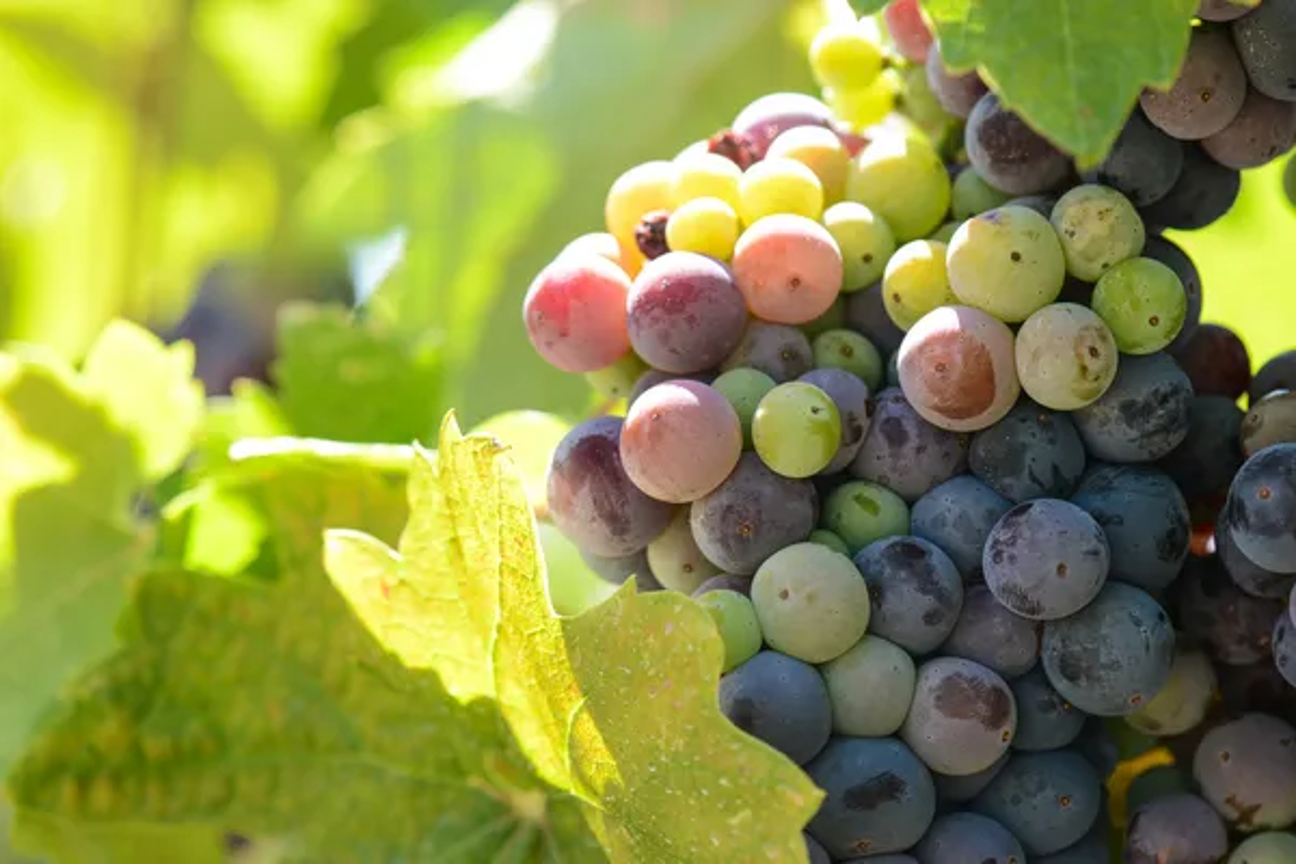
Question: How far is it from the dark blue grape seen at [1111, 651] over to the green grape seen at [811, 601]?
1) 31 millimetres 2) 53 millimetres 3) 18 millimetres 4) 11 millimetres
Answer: 1) 31 millimetres

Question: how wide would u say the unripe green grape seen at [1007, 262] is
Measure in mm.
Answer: 12 millimetres

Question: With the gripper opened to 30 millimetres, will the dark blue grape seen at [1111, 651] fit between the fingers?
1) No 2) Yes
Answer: 2) Yes

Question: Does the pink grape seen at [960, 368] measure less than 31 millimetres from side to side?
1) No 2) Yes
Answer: 2) Yes

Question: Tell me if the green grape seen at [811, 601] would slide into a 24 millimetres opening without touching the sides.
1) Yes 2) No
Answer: 1) Yes

